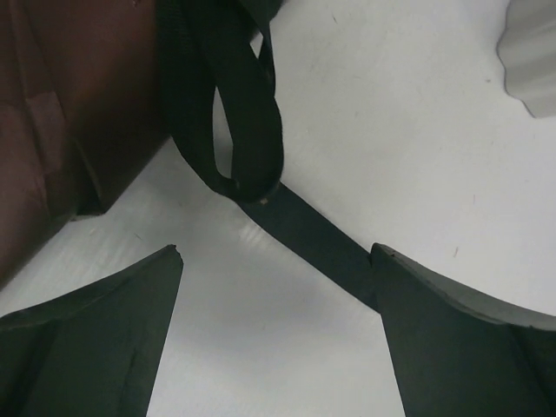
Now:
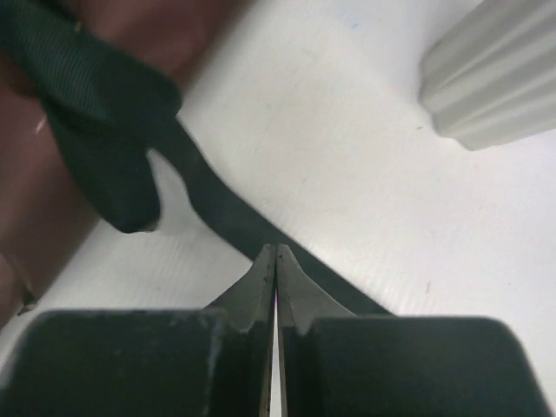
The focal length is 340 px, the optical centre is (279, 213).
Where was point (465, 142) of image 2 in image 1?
[529, 107]
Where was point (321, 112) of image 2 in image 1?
[390, 39]
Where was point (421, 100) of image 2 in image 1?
[498, 48]
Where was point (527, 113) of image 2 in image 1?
out of view
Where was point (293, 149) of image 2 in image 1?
[352, 76]
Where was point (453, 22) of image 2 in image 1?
out of view
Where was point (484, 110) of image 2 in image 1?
out of view
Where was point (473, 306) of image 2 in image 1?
[493, 277]
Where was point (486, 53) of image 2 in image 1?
out of view
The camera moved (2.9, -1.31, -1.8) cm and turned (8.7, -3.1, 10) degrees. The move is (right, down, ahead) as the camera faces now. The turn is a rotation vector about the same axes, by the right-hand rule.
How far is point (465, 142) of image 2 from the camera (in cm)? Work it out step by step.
Same point in image 1: (529, 107)
Lens distortion: small
With the camera's turn undone = (529, 107) rotated by (-8.7, 3.1, -10) degrees = (528, 116)
Shift in x = 528 - 465 = 63 px
Pixels from centre = 528 - 279 = 249 px
Depth = (focal length × move right - pixels from centre × move ahead) / shift = (340 × 2.9 - 249 × (-1.8)) / 63 = (986 - (-448.2)) / 63 = 1434.2 / 63 = 22.8 cm
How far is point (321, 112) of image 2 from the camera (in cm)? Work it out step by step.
Same point in image 1: (390, 39)
Lens distortion: small
With the camera's turn undone = (390, 39) rotated by (-8.7, 3.1, -10) degrees = (376, 81)
Shift in x = 376 - 321 = 55 px
Pixels from centre = 376 - 279 = 97 px
Depth = (focal length × move right - pixels from centre × move ahead) / shift = (340 × 2.9 - 97 × (-1.8)) / 55 = (986 - (-174.6)) / 55 = 1160.6 / 55 = 21.1 cm
